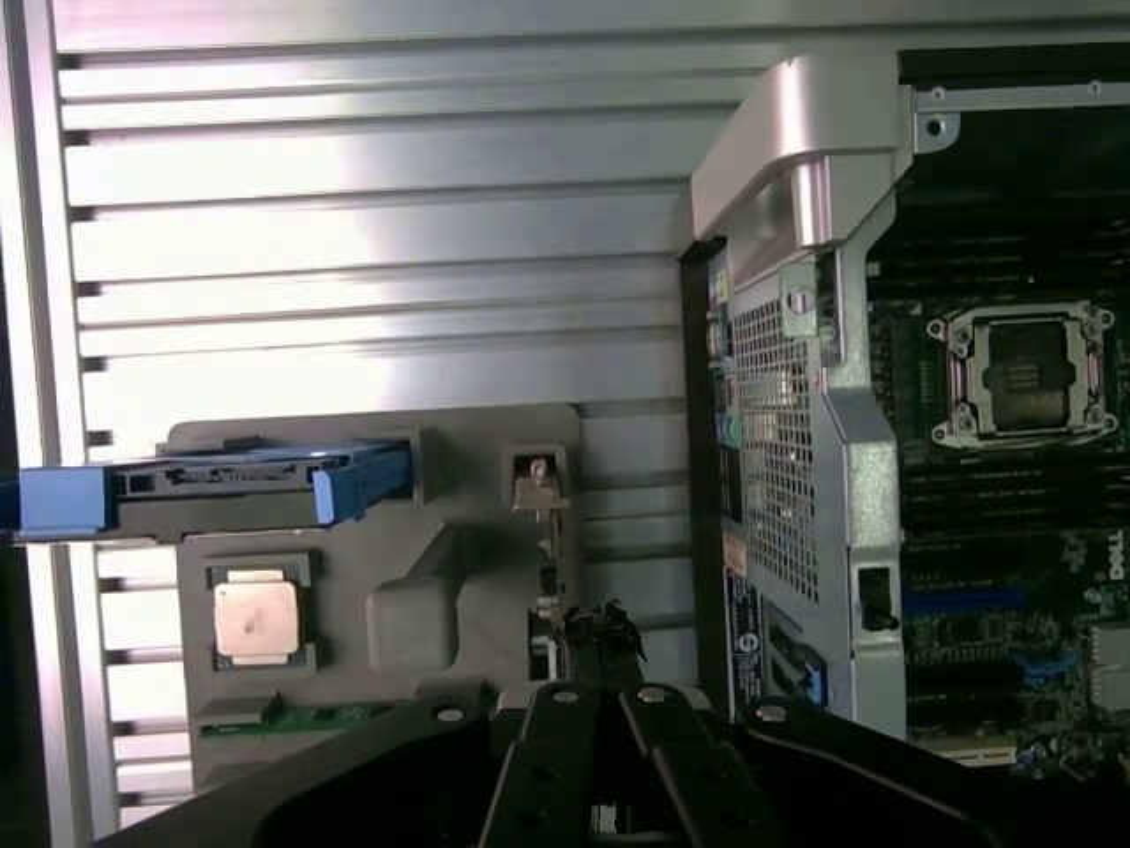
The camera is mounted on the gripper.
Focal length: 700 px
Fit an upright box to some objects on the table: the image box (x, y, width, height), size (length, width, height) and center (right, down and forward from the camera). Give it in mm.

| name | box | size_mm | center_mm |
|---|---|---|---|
| silver computer case | [690, 55, 228, 682] | [204, 47, 168] | [92, -10, 295] |

